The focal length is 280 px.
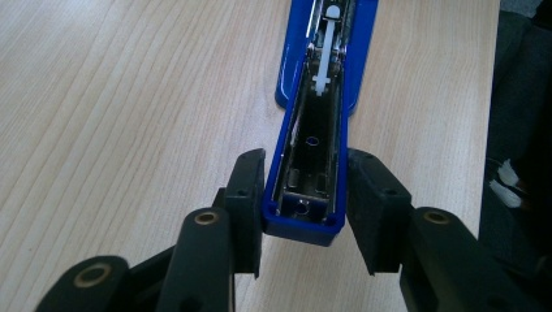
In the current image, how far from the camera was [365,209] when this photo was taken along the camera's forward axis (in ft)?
0.27

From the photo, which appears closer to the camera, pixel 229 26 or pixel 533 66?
pixel 229 26

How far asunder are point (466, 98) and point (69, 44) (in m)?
0.26

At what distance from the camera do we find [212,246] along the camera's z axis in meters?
0.06

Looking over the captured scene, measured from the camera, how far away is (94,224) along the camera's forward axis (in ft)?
0.52

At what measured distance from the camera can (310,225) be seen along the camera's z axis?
0.08 m

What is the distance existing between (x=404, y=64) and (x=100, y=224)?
0.683 ft

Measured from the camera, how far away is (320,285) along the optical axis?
147mm

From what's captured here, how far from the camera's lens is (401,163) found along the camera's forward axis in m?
0.17

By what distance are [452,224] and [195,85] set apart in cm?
16.0

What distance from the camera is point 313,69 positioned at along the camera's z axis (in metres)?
0.14

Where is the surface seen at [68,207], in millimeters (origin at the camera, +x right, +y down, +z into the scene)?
(-118, 29, 160)

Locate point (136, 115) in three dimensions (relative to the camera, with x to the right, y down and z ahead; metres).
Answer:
(-0.087, -0.026, 0.176)

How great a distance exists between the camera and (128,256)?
152 millimetres

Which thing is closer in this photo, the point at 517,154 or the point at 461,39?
the point at 461,39

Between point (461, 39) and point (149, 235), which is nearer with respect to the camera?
point (149, 235)

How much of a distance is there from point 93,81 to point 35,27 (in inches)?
2.50
